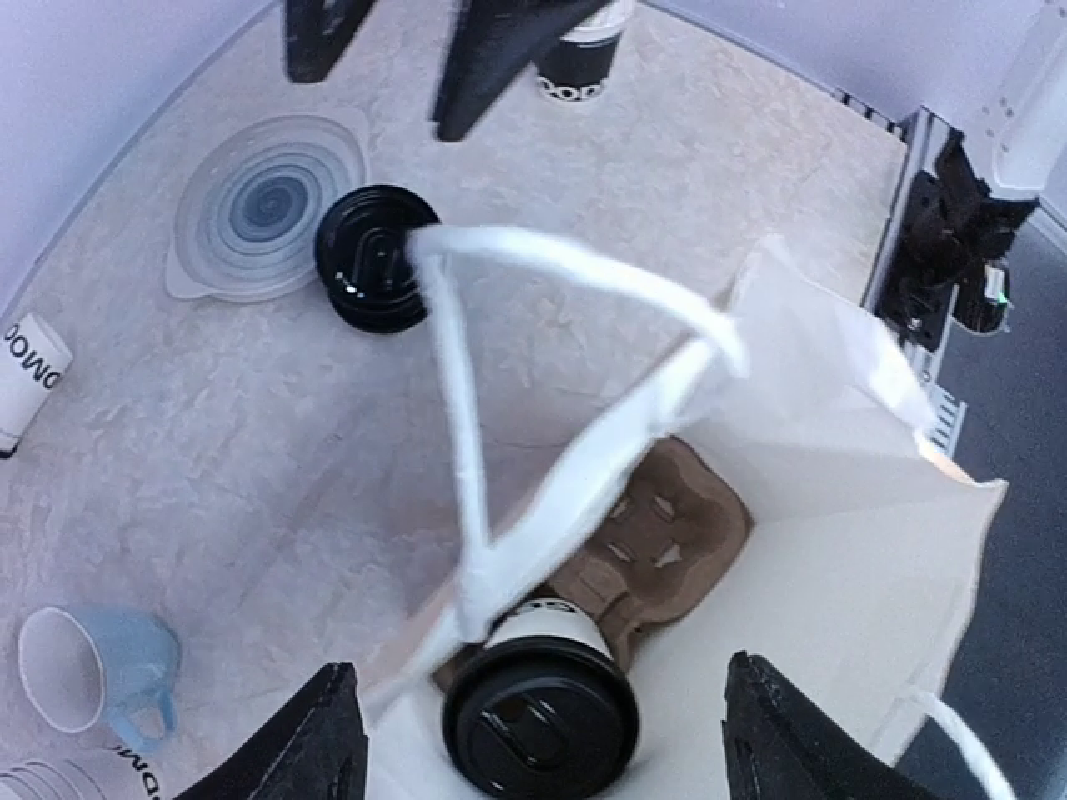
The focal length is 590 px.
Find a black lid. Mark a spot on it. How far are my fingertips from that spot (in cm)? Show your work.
Where the fingertips would meet: pixel (542, 692), depth ≈ 9.4 cm
Black lid: pixel (364, 270), depth ≈ 38.6 cm
Ahead = object depth - fingertip depth = 38.6 - 9.4 = 29.2 cm
Right of the fingertips ≈ -11.9 cm
Down from the fingertips ≈ -14.0 cm
Straight-line distance = √(ahead² + right² + down²) = √(29.2² + (-11.9)² + (-14.0)²) = 34.5 cm
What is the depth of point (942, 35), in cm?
42.8
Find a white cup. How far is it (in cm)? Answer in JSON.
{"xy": [35, 357], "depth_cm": 36.8}
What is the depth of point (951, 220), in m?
0.380
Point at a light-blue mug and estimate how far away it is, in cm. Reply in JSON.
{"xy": [79, 645], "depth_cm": 30.6}
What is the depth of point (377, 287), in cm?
38.6
